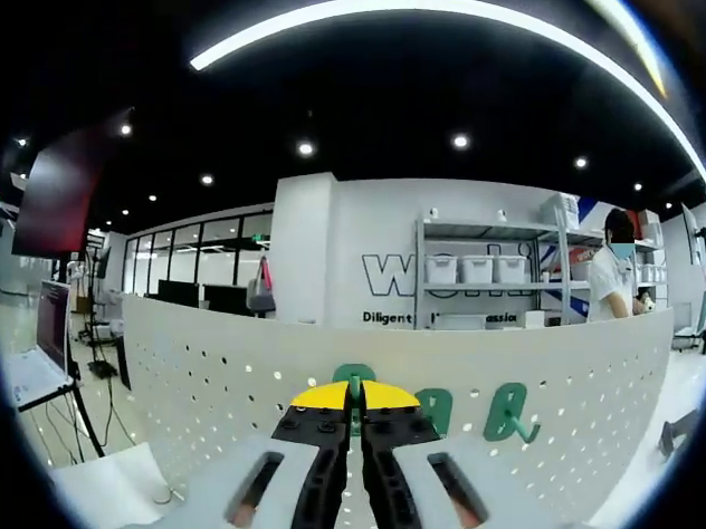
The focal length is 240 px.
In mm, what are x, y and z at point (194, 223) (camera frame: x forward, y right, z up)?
(4002, -3228, 860)

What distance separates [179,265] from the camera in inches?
155.16

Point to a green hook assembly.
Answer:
(353, 378)

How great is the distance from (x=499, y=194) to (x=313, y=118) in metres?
2.350

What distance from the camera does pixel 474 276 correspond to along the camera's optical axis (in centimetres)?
185.4

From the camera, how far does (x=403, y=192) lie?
2693 millimetres

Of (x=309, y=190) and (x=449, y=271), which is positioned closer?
(x=449, y=271)

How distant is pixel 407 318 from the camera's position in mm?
2448

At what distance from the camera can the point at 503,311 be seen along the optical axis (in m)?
2.186

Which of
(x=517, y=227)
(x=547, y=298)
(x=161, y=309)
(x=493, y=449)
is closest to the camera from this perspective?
(x=493, y=449)

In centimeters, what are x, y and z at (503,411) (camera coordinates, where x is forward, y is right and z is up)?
(10.6, 9.6, -9.3)

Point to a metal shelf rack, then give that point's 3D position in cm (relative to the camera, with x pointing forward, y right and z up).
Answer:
(486, 276), at (182.2, 116.0, -9.5)

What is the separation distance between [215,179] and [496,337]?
4.044 meters

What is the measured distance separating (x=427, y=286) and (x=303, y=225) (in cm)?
150.3

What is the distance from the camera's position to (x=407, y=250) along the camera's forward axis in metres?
2.563

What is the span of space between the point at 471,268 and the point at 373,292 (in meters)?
1.105

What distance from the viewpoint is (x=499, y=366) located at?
0.113 metres

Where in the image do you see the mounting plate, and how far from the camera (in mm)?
[196,366], 164 mm

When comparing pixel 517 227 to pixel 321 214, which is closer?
pixel 517 227

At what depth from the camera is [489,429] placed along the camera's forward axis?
4.17 inches

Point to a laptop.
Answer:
[44,343]
